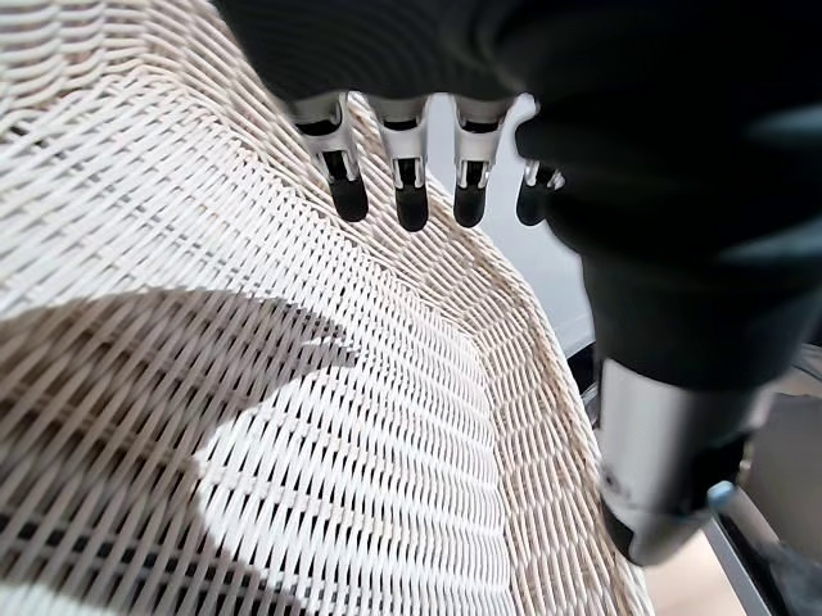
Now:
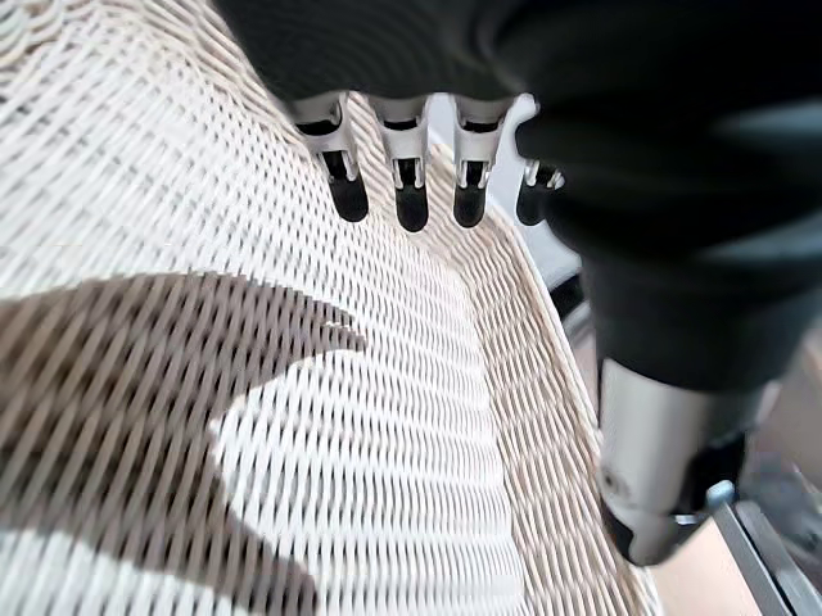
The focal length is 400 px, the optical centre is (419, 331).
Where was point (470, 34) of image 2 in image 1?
on the gripper
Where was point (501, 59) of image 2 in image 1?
on the gripper
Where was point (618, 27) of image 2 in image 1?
on the gripper
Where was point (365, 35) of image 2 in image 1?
on the gripper
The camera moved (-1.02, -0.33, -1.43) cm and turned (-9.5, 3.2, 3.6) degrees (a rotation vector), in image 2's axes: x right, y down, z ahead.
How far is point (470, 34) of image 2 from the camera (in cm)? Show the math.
Same point in image 1: it moves with the camera, so can't triangulate
Depth ≈ 5.7 cm
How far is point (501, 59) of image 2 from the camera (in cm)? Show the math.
Same point in image 1: it moves with the camera, so can't triangulate
Depth ≈ 5.6 cm
